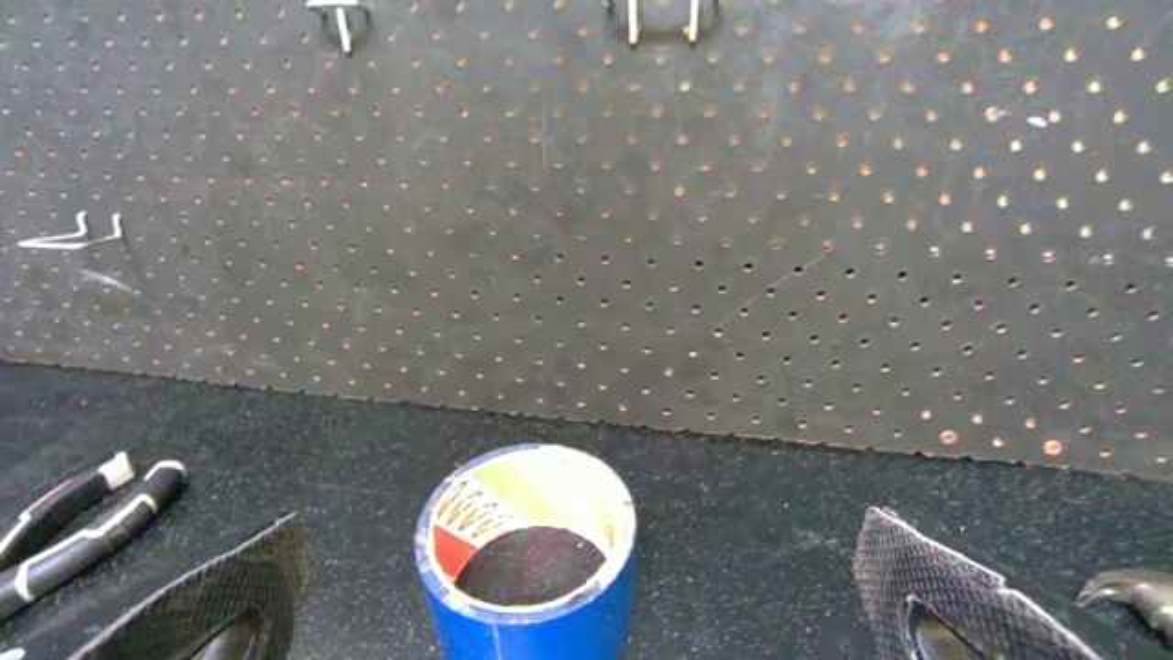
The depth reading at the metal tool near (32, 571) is 276 mm.
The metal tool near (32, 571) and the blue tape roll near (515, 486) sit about 226 mm from each other.
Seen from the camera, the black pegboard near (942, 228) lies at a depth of 291 mm.
